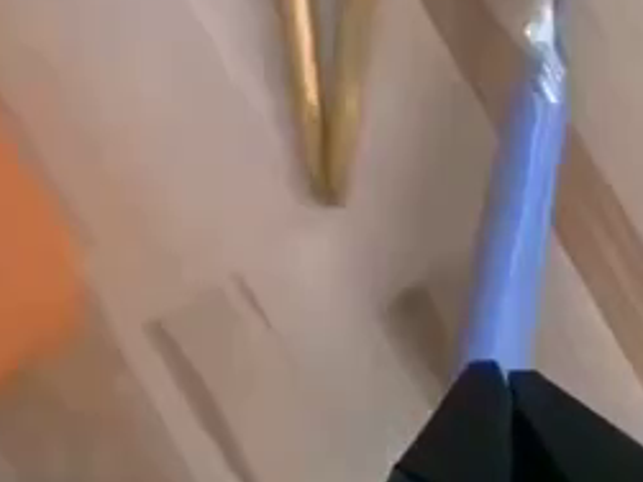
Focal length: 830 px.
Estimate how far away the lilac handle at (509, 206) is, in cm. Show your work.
Actual span ≈ 1.4 cm
Edge pixels: (487, 203), (550, 212)
Span in the image = sqrt((550 - 487)^2 + (212 - 203)^2) = 64 px
Depth = focal length * actual span / span in the image = 830 * 1.4 / 64 = 18.2 cm
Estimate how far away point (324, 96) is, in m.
0.187
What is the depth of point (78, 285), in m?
0.188
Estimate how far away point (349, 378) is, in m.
0.190
